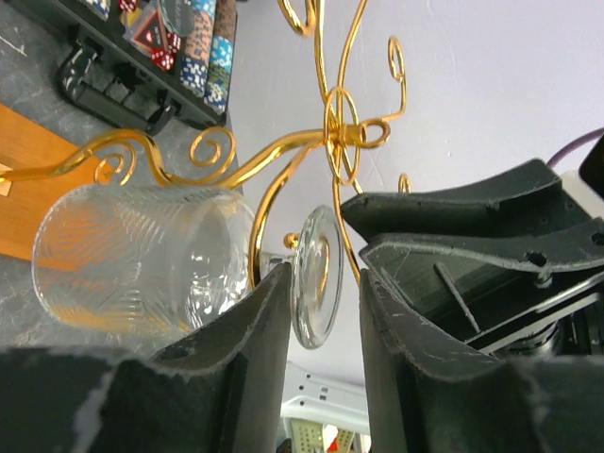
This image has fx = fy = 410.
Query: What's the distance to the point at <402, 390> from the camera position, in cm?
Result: 6.4 cm
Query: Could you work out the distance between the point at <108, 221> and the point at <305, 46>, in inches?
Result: 24.2 in
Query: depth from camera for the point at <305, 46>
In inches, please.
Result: 26.9 in
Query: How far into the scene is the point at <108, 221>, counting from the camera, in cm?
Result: 15.1 cm
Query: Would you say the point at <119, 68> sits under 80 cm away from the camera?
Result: yes
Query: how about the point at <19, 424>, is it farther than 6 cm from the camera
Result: no
